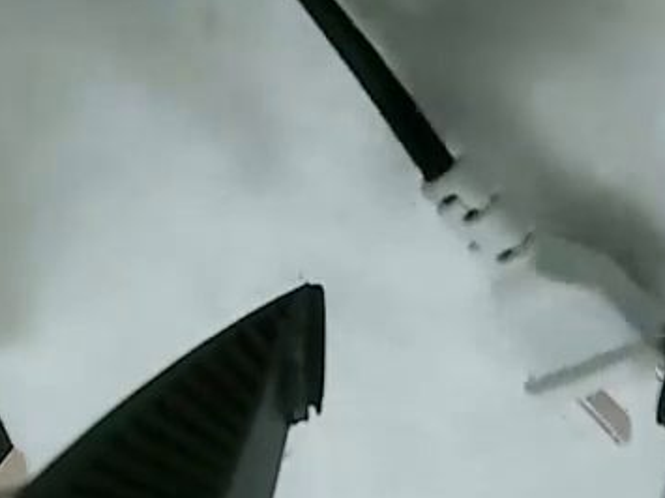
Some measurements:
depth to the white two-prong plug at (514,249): 12.5 cm
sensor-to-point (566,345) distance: 12.6 cm
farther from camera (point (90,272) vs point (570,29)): Point (90,272)
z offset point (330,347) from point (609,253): 3.0 cm
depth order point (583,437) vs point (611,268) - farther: Point (583,437)
